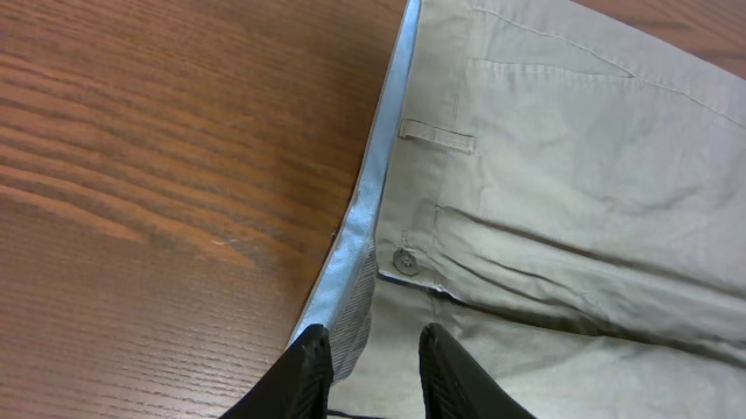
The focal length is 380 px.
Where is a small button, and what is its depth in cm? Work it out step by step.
Location: (405, 262)
Edge pixels: (394, 252), (415, 273)
Size in the image = √((415 − 394)² + (273 − 252)²) = 30 px
Actual size ≈ 1.8 cm
Distance from the camera = focal length × actual size / size in the image = 380 × 1.8 / 30 = 22.8 cm
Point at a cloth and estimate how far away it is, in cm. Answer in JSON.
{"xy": [563, 207], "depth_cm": 26.7}
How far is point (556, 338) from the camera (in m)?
0.246
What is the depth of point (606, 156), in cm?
28.5
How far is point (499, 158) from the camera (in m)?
0.263
